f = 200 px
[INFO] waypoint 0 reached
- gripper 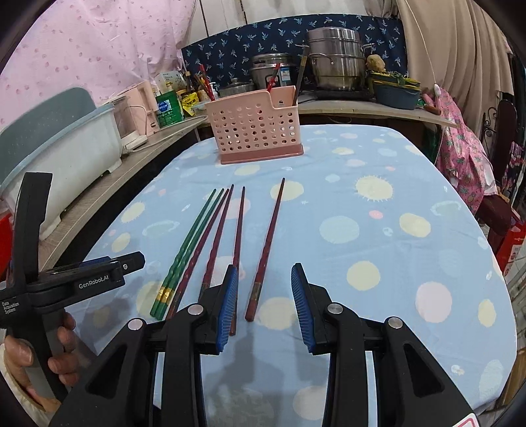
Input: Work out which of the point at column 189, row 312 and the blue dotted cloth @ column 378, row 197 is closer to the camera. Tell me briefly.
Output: Closer: the point at column 189, row 312
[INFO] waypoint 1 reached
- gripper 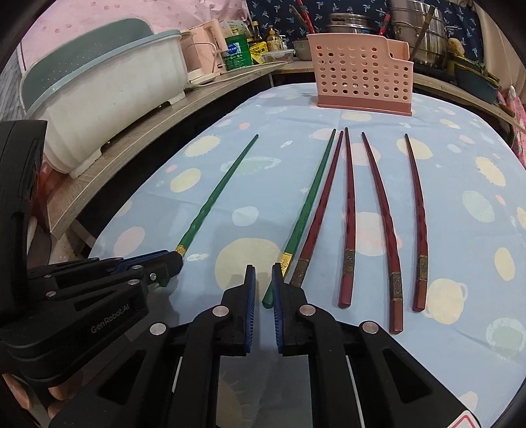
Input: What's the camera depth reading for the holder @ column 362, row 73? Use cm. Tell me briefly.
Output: That's 24.5cm.
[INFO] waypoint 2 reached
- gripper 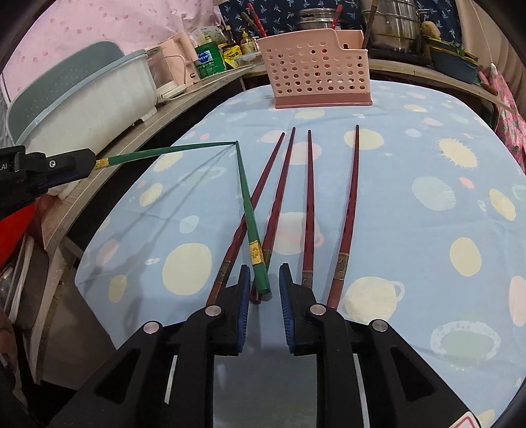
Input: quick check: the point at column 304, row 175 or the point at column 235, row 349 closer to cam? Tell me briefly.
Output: The point at column 235, row 349 is nearer.
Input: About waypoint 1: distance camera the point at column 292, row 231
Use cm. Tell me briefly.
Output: The depth is 15.9cm.
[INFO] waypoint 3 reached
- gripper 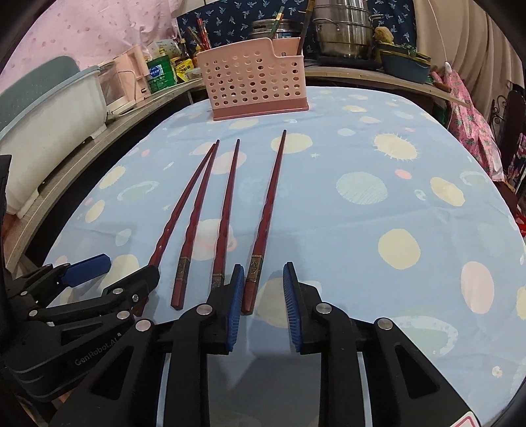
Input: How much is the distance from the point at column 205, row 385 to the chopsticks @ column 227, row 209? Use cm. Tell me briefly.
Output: It's about 14.5cm.
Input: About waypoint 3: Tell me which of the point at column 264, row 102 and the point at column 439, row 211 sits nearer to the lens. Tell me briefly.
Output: The closer one is the point at column 439, row 211.
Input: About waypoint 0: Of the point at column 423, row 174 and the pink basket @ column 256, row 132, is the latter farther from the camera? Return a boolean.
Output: true
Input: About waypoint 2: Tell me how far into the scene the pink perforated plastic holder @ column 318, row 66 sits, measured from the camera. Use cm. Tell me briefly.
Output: Its depth is about 26.2cm.
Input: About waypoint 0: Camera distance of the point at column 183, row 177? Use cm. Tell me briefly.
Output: Approximately 43.8cm.
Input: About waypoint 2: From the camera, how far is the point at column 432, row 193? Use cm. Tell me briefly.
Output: Looks like 14.1cm.
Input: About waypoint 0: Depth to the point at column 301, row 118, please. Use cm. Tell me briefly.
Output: I'd say 68.7cm.
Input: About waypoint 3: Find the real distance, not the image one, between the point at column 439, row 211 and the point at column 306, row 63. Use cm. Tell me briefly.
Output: It's about 93.9cm.
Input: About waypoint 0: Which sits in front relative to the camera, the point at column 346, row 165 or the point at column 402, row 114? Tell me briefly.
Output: Going with the point at column 346, row 165.
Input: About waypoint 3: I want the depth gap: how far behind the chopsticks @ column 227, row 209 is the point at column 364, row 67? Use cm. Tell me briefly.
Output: 42.6cm.
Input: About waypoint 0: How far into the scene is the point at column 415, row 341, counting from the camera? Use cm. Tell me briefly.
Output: I'd estimate 5.0cm.
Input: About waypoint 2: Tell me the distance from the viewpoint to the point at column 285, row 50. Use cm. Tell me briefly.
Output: The camera is 25.2cm from the point at column 285, row 50.
